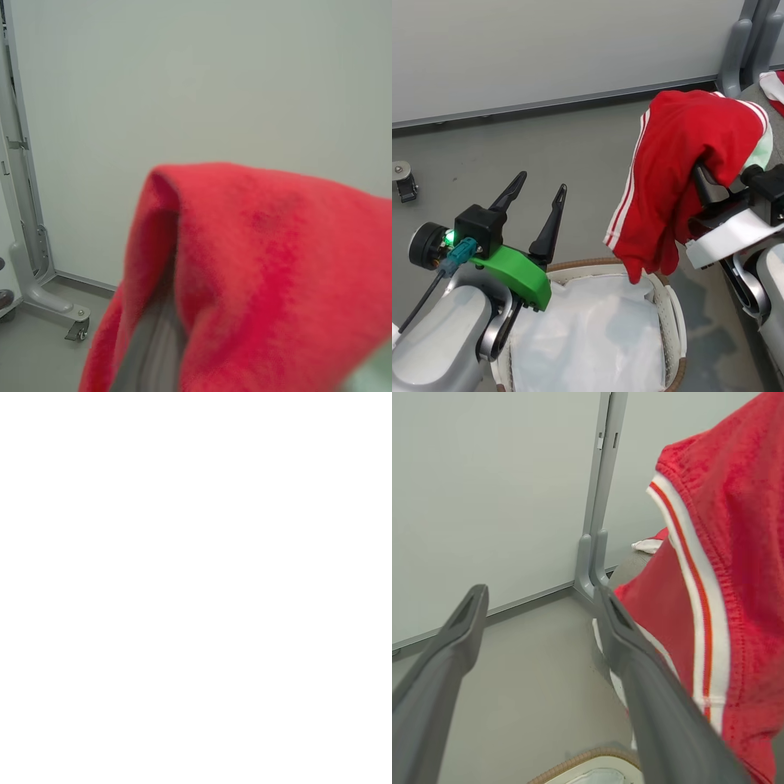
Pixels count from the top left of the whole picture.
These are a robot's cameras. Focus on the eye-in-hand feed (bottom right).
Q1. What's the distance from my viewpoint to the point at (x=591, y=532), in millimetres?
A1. Looks like 820 millimetres.

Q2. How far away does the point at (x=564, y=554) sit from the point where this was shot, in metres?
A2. The depth is 0.79 metres.

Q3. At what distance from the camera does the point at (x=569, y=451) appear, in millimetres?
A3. It's about 630 millimetres away.

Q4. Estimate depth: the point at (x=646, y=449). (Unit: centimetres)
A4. 79 centimetres.

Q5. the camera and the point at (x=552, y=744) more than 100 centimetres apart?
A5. no

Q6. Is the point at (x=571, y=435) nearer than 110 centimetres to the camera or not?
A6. yes

